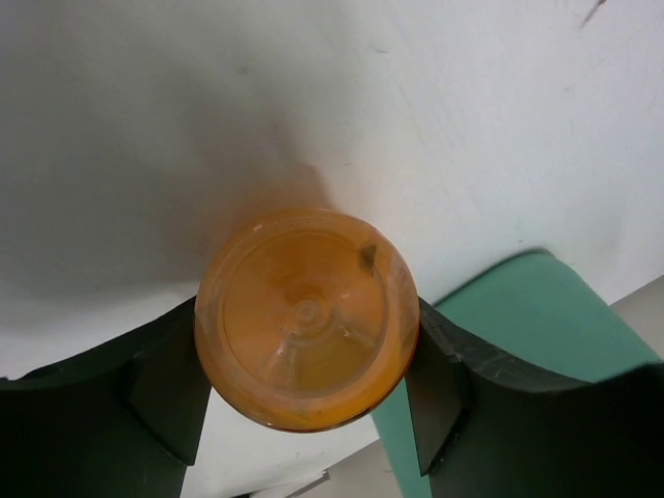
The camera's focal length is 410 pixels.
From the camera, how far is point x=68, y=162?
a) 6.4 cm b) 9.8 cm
b)
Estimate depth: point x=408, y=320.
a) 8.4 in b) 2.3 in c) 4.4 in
c)
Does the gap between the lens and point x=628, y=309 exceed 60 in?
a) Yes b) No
b)
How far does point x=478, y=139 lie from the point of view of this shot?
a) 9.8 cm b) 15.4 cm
b)
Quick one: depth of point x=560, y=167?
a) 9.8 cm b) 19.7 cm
b)
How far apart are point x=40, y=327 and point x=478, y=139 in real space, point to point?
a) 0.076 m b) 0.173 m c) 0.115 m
b)
